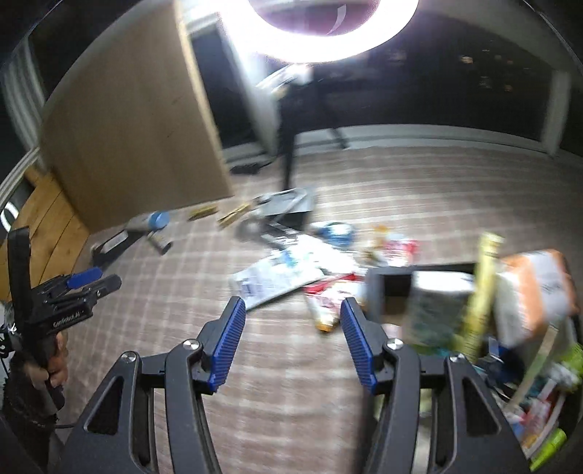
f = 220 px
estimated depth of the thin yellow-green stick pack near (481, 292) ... 159 millimeters
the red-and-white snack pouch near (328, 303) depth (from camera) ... 243 millimeters
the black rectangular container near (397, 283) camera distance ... 208 millimeters
